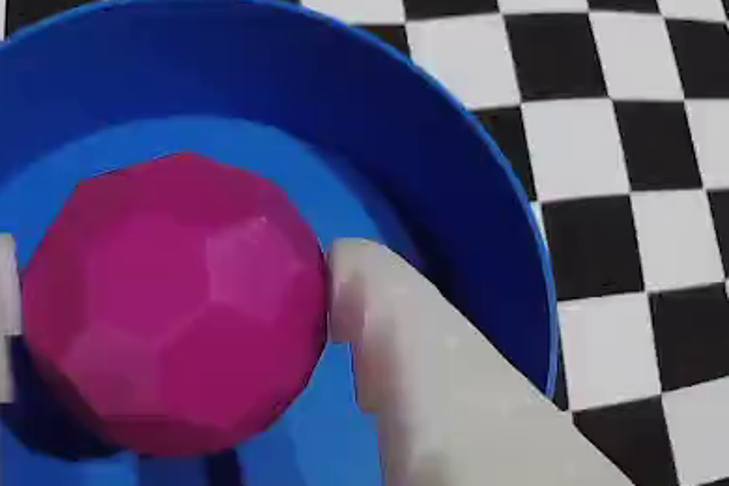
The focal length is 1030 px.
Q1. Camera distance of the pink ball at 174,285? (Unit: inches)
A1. 4.5 inches or so.

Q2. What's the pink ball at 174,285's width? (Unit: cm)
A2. It measures about 3.8 centimetres.

